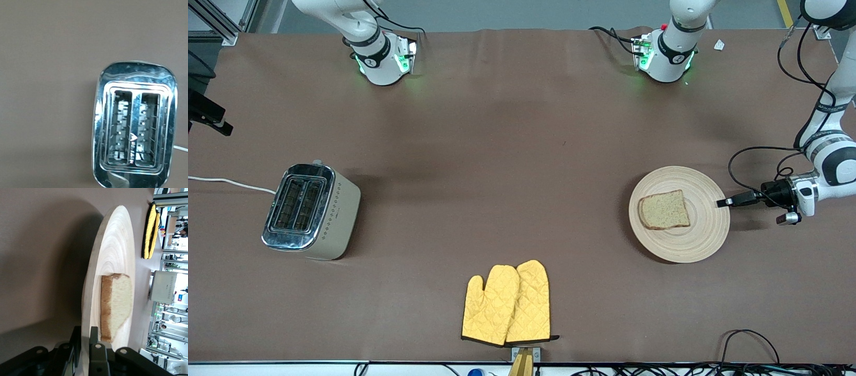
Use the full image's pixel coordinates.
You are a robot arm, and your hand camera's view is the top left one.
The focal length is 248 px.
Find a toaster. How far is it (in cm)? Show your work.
Location: (135, 128)
Edges: (92, 124), (173, 131)
Size in the image = √((173 - 92)² + (131 - 124)²) = 81 px
True size ≈ 15.4 cm
Distance from the camera = focal length · true size / size in the image = 248 · 15.4 / 81 = 47.2 cm
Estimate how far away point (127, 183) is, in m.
0.48
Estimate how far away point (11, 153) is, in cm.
65.1
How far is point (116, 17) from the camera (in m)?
0.62
